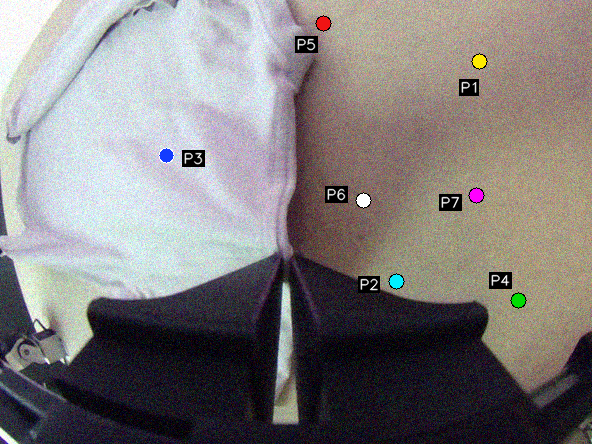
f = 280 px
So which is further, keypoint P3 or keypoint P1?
Between keypoint P1 and keypoint P3, the one that lies farther from the camera is keypoint P3.
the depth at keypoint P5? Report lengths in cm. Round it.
The distance between the lens and keypoint P5 is 15 cm.
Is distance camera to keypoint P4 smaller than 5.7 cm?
Nope.
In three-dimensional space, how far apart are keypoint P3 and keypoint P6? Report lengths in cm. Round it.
Measured in 3D, the distance from keypoint P3 to keypoint P6 is 15 cm.
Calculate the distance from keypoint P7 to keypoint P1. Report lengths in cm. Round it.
Keypoint P7 and keypoint P1 are 8 cm apart.
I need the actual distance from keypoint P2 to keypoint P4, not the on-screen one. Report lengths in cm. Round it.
The distance separating keypoint P2 and keypoint P4 is roughly 9 cm.
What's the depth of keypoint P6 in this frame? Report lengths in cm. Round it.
The depth of keypoint P6 is 16 cm.
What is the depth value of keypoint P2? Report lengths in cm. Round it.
The distance between the lens and keypoint P2 is 16 cm.
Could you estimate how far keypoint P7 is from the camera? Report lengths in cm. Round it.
Keypoint P7 has a depth from the camera of 14 cm.
